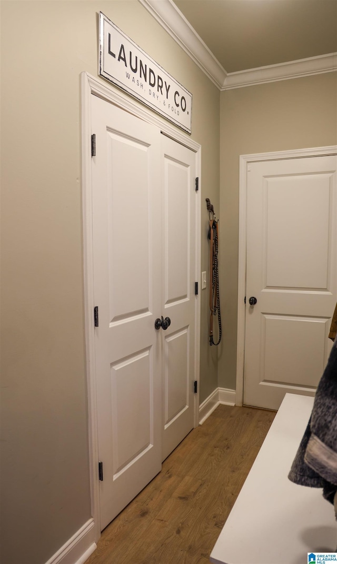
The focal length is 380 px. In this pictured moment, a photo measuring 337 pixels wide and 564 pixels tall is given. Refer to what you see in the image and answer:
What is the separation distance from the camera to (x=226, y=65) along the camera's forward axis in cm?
299

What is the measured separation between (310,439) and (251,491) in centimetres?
53

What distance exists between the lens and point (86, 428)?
1703 millimetres

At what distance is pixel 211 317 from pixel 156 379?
3.36ft

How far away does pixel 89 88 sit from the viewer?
5.32ft

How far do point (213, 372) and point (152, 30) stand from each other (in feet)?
8.45

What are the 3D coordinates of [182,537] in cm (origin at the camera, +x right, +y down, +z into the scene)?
(7, 123, 182)

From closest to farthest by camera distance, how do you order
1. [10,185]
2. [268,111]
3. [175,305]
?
1. [10,185]
2. [175,305]
3. [268,111]

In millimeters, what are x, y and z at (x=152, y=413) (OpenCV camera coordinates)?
(-96, 786, 2266)

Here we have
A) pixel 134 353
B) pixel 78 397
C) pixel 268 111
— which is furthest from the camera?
pixel 268 111

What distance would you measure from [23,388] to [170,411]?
1.38 m

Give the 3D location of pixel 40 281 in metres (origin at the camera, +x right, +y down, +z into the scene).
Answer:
(-0.48, 0.00, 1.42)

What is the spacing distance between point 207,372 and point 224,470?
0.92m

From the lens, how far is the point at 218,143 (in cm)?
326

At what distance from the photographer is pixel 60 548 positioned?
1568 mm

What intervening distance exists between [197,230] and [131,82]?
1.20 meters

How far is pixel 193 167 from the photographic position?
2.77 meters

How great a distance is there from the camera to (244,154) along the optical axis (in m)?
3.21

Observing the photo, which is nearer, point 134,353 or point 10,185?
point 10,185

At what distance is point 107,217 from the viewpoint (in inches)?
70.6

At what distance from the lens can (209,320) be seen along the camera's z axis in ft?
10.5

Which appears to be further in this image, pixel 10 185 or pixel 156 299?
pixel 156 299
